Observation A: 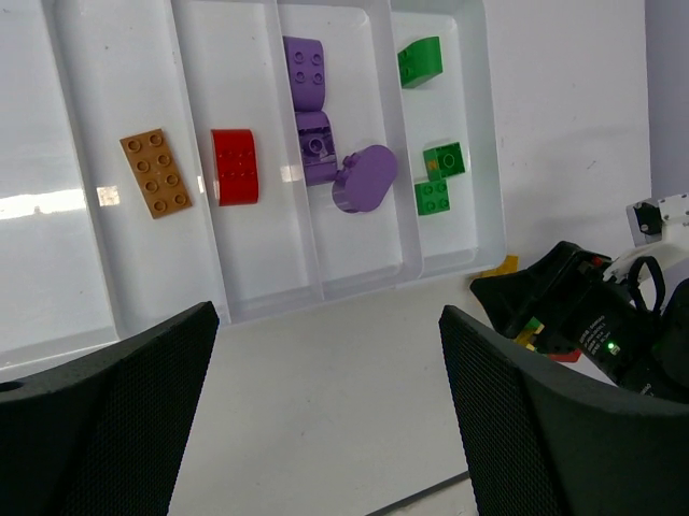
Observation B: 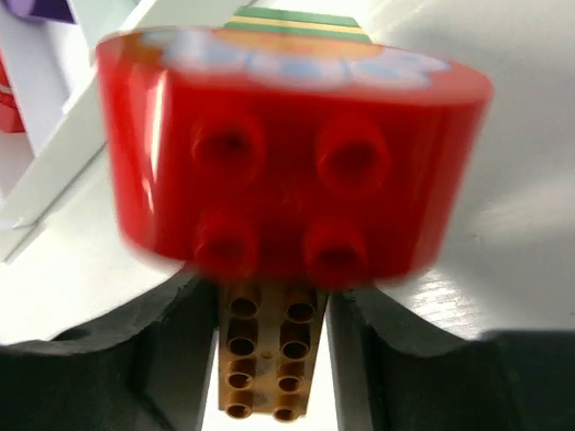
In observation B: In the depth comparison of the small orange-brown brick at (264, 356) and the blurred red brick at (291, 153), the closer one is the blurred red brick.
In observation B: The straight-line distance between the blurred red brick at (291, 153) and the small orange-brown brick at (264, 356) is 0.08 metres.
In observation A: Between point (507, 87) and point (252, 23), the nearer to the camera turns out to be point (252, 23).
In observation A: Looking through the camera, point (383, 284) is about 0.40 metres away.
